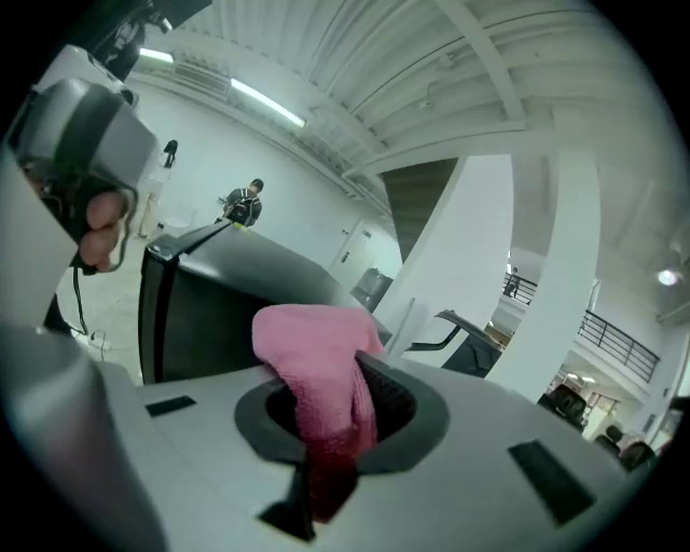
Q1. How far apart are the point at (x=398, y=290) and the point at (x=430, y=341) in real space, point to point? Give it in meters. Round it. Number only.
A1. 0.47

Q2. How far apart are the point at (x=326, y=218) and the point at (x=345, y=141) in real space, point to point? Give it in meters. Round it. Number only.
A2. 1.71

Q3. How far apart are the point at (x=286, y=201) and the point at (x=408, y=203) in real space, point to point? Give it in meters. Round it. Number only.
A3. 2.36

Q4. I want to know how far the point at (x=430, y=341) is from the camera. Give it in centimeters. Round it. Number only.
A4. 110

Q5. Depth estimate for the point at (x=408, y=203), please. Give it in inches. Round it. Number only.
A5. 91

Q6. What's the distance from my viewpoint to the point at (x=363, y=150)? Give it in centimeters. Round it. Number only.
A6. 219

